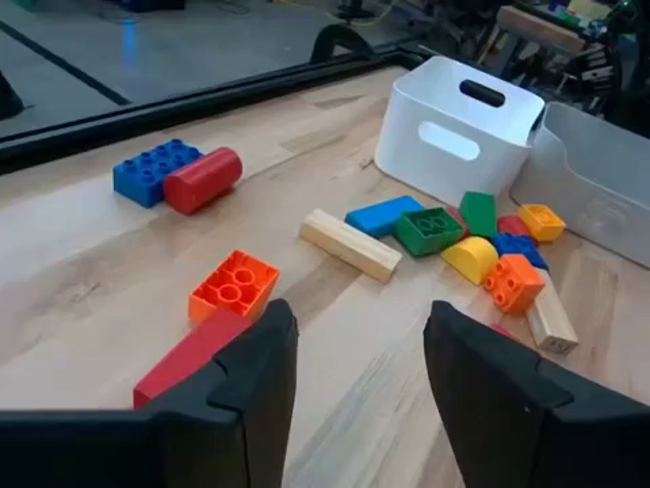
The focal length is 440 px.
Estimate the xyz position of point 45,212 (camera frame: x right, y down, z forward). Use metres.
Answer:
(-0.186, -0.021, 0.287)

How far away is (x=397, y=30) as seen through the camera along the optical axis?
173.96 inches

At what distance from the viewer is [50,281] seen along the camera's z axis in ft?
0.81

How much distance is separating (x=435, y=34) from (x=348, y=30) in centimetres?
378.0

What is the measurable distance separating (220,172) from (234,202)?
0.03 meters

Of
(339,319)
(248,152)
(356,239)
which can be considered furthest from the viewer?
(248,152)

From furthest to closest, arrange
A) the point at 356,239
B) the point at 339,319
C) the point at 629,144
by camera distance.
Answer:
the point at 629,144, the point at 356,239, the point at 339,319

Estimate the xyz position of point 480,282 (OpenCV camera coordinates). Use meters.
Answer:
(0.121, 0.030, 0.344)

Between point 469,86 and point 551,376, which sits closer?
point 551,376

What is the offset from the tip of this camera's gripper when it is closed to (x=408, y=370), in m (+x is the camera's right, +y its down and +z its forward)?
(0.042, 0.057, 0.157)

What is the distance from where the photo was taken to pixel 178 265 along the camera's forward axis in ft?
0.93

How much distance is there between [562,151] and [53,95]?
2.36 meters

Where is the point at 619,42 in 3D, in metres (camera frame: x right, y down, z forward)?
(0.331, -0.226, 0.496)

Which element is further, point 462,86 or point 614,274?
point 462,86

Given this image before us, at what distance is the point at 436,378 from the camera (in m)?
0.09

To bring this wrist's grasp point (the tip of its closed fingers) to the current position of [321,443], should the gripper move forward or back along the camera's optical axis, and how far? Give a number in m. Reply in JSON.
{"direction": "forward", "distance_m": 0.108}

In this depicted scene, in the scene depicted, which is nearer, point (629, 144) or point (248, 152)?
point (248, 152)

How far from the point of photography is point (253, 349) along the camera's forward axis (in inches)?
3.05

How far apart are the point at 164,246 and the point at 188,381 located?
0.24 m

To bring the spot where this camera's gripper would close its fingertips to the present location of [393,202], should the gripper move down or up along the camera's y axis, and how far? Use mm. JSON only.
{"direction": "up", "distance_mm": 55}

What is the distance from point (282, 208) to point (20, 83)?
2.39 meters

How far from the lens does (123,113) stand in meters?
0.37

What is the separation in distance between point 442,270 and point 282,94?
0.30 metres

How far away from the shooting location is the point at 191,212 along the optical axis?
324mm

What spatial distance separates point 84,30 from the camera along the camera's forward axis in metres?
2.78

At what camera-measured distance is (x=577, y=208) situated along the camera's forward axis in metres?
0.45

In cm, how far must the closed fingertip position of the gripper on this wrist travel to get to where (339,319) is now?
17.7
